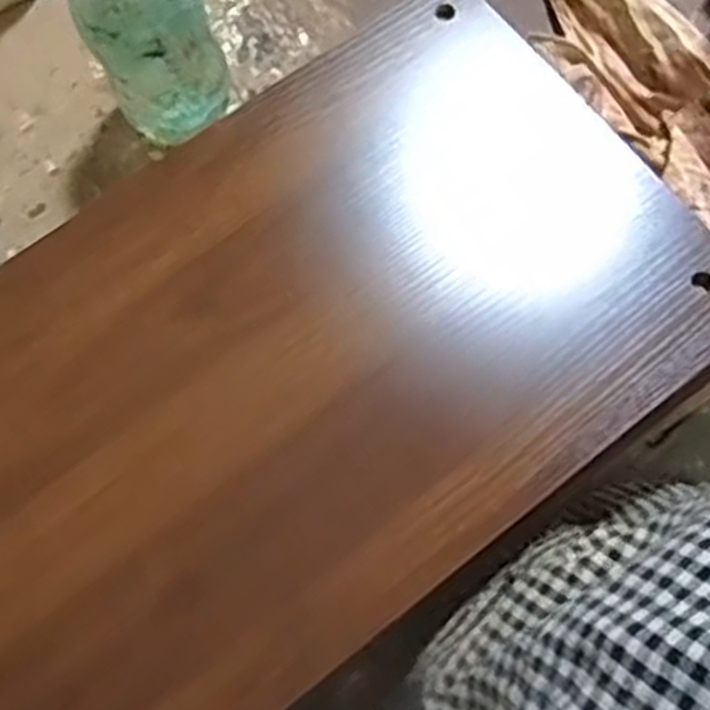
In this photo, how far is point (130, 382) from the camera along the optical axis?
568 millimetres

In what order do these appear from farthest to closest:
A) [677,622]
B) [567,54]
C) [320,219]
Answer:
[567,54]
[320,219]
[677,622]

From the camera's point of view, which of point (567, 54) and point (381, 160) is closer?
point (381, 160)

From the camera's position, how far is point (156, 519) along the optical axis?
55.6 centimetres

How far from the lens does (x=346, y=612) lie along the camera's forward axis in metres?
0.554

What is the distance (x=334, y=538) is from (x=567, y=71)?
367 mm

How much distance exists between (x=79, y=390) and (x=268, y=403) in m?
0.111

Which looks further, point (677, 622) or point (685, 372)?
point (685, 372)

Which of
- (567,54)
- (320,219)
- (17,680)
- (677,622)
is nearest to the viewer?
(677,622)

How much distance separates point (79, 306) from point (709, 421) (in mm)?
1115

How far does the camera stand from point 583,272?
0.598m

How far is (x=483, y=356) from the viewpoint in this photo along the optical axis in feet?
1.935

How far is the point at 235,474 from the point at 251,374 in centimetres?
5.9

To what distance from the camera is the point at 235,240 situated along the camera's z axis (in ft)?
1.927

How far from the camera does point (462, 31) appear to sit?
2.109ft

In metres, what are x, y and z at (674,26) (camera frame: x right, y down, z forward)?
(0.229, -0.235, 0.657)

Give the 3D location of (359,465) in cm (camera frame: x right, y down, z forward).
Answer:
(0.2, 6.3, 57.4)

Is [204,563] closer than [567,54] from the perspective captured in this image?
Yes

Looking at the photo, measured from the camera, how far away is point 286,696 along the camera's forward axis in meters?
0.542

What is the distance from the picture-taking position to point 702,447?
4.701 feet

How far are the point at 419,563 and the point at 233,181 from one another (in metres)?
0.258

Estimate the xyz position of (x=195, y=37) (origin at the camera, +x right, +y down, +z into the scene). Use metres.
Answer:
(-0.105, -0.209, 0.605)

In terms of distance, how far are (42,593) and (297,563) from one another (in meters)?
0.141
